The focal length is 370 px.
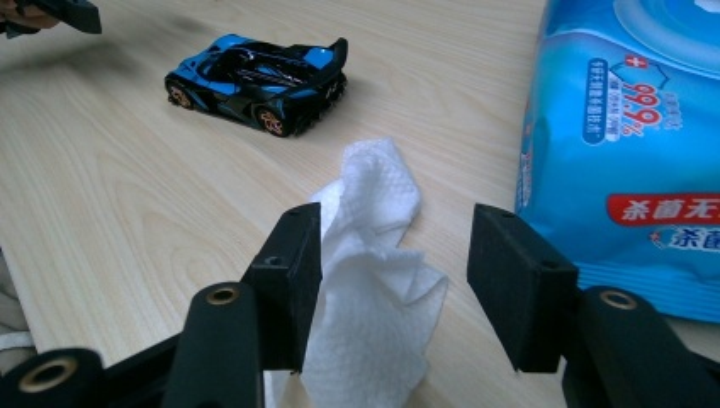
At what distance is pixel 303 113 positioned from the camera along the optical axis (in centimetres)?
22.4

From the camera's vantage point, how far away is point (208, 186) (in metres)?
0.215

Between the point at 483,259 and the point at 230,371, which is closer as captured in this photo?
the point at 230,371

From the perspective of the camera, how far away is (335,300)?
5.78 inches

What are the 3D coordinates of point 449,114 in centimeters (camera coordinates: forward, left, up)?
(22.3, -5.4, 5.4)

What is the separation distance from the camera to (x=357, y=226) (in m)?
0.164

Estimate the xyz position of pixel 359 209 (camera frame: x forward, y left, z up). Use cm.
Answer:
(16.7, 0.0, -0.3)

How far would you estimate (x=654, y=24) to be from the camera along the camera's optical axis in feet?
0.439

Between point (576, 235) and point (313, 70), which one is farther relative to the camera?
point (313, 70)

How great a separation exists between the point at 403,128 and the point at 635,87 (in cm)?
12.2

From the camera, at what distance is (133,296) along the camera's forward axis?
0.570 feet

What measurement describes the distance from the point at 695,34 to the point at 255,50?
229 millimetres

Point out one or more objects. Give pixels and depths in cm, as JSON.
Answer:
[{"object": "crumpled white wipe", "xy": [374, 255], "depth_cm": 14.8}]

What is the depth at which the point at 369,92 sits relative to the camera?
251mm

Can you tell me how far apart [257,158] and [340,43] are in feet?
0.291

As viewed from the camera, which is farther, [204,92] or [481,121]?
[204,92]

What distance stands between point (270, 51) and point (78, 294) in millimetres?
179

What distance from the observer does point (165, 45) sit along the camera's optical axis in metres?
0.353
